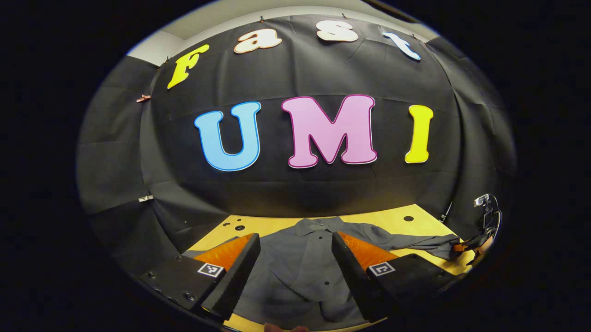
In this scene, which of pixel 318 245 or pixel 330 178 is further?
pixel 330 178

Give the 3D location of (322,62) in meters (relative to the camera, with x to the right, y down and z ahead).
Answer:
(0.110, -0.495, 0.441)

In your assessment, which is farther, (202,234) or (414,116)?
(202,234)

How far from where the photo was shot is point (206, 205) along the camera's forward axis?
0.750m

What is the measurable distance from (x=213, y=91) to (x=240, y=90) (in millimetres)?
146

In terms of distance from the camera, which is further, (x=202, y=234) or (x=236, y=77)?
(x=202, y=234)

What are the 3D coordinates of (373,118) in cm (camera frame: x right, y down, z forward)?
(30.5, -23.0, 48.5)

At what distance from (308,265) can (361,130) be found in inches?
22.83

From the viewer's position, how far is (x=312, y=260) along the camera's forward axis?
0.405 metres

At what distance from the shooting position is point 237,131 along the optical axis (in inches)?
22.30

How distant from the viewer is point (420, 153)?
1.630 feet

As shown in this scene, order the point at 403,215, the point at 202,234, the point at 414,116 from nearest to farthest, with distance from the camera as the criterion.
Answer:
the point at 414,116 < the point at 403,215 < the point at 202,234

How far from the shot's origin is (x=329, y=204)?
26.81 inches

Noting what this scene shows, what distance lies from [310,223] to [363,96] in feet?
2.201

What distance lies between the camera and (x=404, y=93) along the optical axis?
41.9 centimetres

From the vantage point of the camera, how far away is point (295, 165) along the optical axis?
1.978 feet

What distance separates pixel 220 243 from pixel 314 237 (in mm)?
407

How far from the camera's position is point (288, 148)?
579 millimetres

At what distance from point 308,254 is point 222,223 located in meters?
0.518

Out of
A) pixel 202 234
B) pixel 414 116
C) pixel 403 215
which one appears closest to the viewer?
pixel 414 116

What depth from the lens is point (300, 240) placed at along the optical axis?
1.792 feet

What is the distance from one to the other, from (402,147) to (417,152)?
99 millimetres

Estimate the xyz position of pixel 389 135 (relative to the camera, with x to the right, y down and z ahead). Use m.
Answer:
(0.383, -0.161, 0.496)
